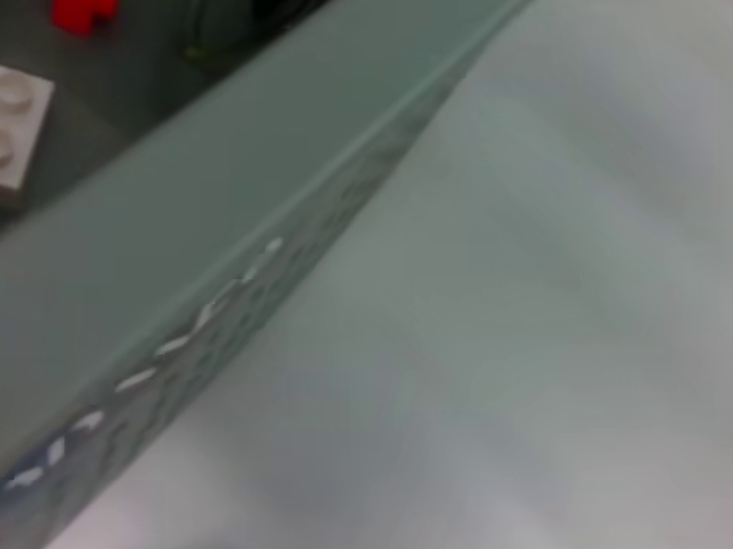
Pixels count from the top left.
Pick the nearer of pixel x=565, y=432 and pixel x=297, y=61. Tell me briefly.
Pretty sure it's pixel x=297, y=61.
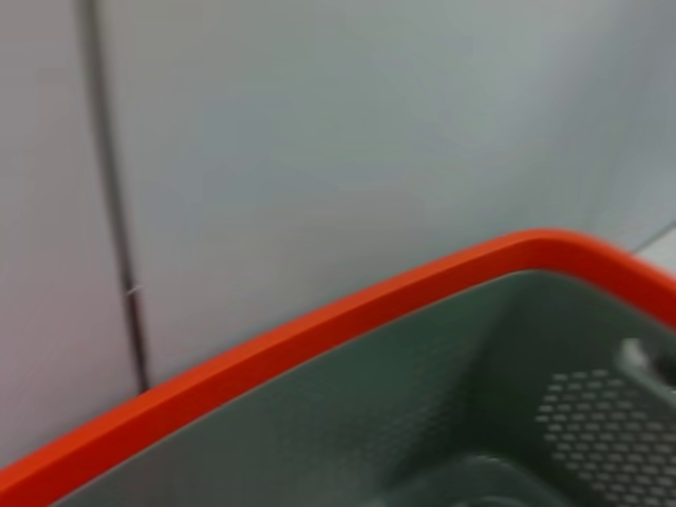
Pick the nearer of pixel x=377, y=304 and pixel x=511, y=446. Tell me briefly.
Pretty sure it's pixel x=377, y=304.
